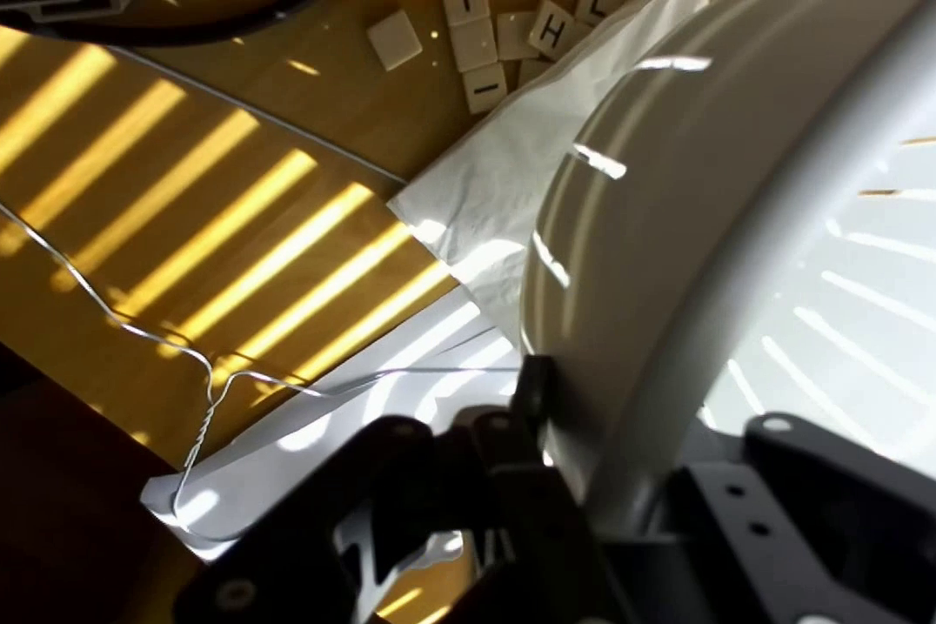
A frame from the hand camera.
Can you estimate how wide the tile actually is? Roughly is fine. 0.02 metres
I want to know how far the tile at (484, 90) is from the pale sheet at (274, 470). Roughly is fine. 0.23 metres
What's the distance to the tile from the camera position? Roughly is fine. 0.29 metres
